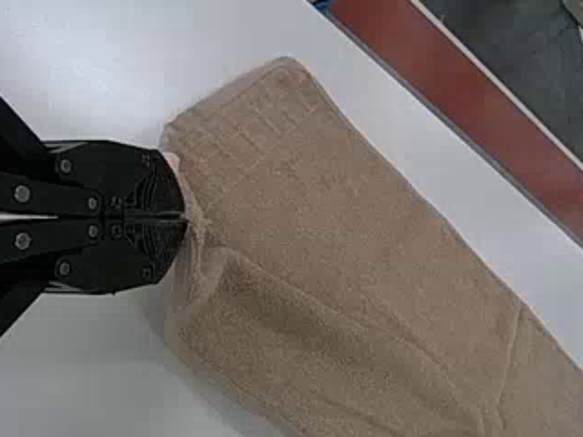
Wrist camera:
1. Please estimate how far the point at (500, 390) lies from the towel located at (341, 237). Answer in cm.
23.1 cm.
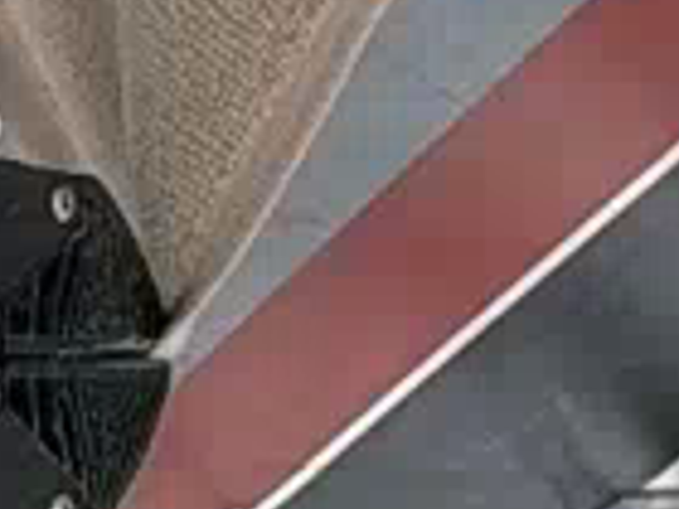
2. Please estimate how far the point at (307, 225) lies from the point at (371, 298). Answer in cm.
45.4 cm.
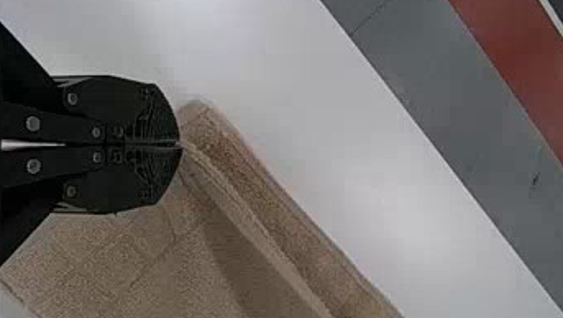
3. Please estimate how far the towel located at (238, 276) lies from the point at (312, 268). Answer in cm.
6.6 cm.
